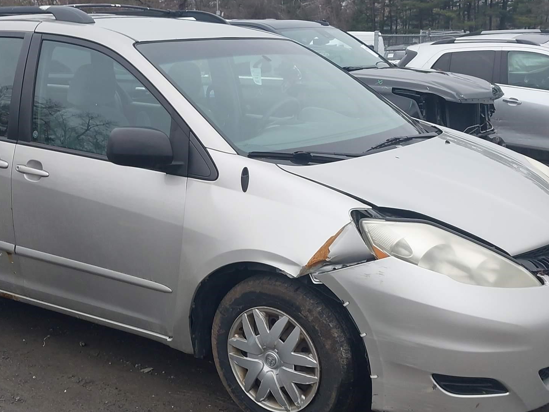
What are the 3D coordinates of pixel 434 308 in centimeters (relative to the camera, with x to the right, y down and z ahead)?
(62, 40, 294)

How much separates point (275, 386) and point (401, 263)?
0.84m

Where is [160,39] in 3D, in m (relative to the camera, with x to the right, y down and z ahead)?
(-0.60, -0.88, 3.99)

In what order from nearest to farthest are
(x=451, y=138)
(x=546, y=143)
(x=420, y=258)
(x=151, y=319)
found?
(x=420, y=258), (x=151, y=319), (x=451, y=138), (x=546, y=143)

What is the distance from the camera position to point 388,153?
3.83 m

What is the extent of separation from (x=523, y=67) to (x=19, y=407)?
845 cm

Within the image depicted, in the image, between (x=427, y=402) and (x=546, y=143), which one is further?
(x=546, y=143)

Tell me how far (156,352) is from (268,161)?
5.11ft

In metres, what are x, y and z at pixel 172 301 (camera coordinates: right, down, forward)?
(-0.49, 0.46, 3.56)

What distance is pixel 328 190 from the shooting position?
325 centimetres

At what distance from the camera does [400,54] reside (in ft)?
53.9

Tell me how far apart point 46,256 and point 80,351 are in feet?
2.33

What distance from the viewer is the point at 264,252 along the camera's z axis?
321 cm

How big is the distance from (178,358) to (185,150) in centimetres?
139

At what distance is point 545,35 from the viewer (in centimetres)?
1142

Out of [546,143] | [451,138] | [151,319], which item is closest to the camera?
[151,319]

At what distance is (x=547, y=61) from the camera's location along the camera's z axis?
33.3 feet

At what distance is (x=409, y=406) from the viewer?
308 centimetres

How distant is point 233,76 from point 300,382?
1703 millimetres

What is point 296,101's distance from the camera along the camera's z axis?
13.7 ft

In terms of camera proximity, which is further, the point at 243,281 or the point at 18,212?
the point at 18,212

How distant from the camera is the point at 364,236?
3.09 m

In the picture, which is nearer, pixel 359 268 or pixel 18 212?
pixel 359 268
